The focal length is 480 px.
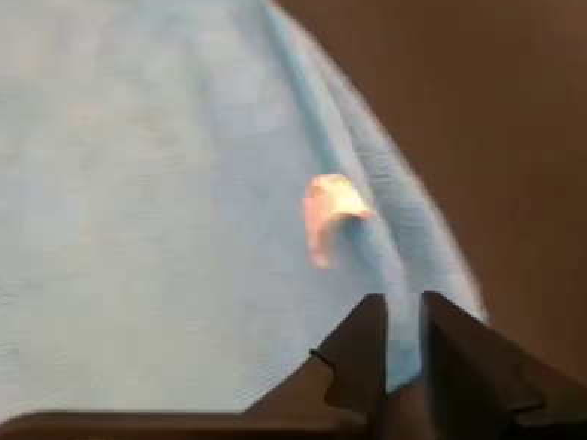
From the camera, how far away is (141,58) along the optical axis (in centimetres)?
24.5

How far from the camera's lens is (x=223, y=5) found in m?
0.256

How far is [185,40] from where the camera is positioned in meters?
0.248

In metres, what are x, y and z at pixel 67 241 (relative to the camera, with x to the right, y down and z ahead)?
(-0.091, 0.009, 0.208)

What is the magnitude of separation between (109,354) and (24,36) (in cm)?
16.6

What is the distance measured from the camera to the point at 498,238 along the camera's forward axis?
7.62 inches

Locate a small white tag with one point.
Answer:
(333, 216)

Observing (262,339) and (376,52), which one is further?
(376,52)

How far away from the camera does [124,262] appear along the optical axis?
0.200 m

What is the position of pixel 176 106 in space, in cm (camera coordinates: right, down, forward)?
(-5.3, -5.2, 23.1)

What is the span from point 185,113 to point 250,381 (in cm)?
12.4

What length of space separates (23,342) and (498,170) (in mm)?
205

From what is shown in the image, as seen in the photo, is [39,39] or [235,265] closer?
[235,265]

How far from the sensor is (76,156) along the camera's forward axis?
0.224 m

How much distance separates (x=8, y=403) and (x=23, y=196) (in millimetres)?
84

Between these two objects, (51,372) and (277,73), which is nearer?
(51,372)

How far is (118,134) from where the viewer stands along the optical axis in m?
0.226

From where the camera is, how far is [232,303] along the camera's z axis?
187 millimetres
